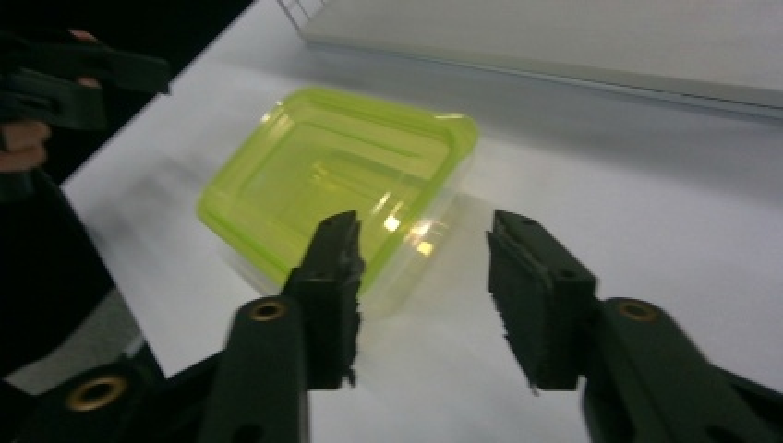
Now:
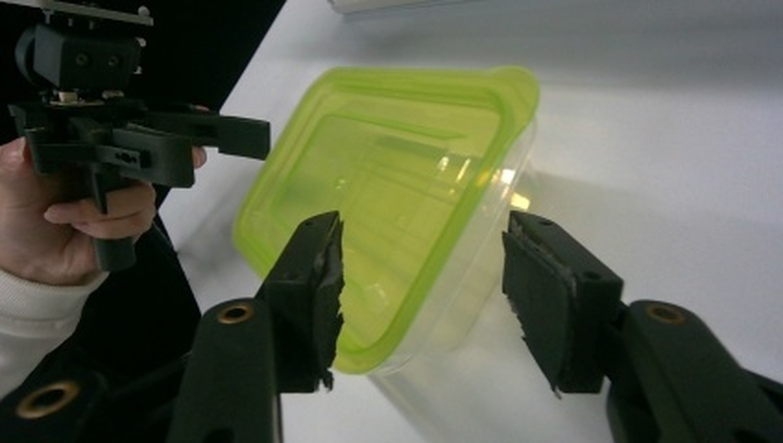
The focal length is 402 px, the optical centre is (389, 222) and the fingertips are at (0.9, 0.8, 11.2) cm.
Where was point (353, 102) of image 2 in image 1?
[325, 116]
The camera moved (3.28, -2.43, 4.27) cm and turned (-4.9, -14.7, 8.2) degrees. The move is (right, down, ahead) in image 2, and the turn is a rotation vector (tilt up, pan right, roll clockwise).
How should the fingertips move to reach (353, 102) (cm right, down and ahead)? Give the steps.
In image 1: (325, 116)
Lens distortion: small
Without the rotation = (325, 116) rotated by (4.9, 14.7, -8.2) degrees = (411, 83)
Shift in x = 411 - 353 = 58 px
Pixels from centre = 411 - 389 = 22 px
Depth = (focal length * move right - pixels from centre * move ahead) / shift = (402 * 3.28 - 22 * 4.27) / 58 = (1318.56 - 93.94) / 58 = 1224.62 / 58 = 21.1 cm
Right of the camera = (x - centre x) * depth / focal length = (353 - 389) * 21.1 / 402 = -1.9 cm
Down from the camera = (y - centre y) * depth / focal length = (102 - 222) * 21.1 / 402 = -6.3 cm
From the fingertips = (right, down, depth) - fingertips = (-1.9, -6.3, 21.1) - (0.9, 0.8, 11.2) = (-2.8, -7.1, 9.9) cm
Between the fingers? no
